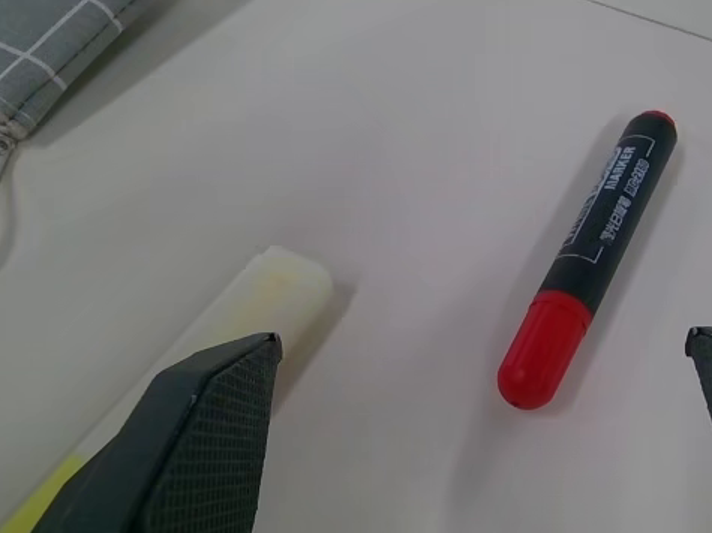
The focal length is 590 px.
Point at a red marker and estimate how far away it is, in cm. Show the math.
Position in the image: (565, 303)
Edges: (562, 246), (614, 272)
Size in pixels = √((614 − 562)² + (272 − 246)²) = 58 px
Physical size ≈ 1.8 cm
Depth = focal length × physical size / size in pixels = 590 × 1.8 / 58 = 18.3 cm
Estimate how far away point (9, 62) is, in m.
0.241
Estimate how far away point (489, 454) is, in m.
0.158
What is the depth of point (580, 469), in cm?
15.5
